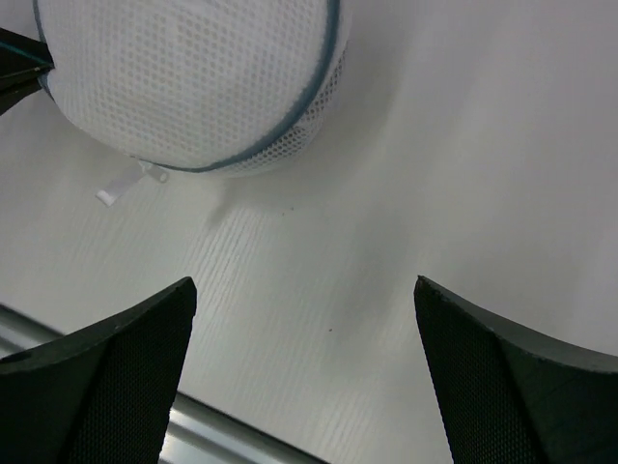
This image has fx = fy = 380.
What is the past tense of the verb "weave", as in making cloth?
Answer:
It is "wove".
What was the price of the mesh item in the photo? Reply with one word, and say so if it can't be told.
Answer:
Unknown
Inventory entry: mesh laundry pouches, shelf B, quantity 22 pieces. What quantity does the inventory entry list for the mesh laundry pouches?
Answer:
The entry lists 22 pieces.
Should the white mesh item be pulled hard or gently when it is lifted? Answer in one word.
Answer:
Gently
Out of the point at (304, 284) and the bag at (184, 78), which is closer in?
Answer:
the bag
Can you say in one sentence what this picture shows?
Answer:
A white mesh item with grey-blue trim is over a pale, smooth surface, with two dark gripper fingers at the bottom of the view.
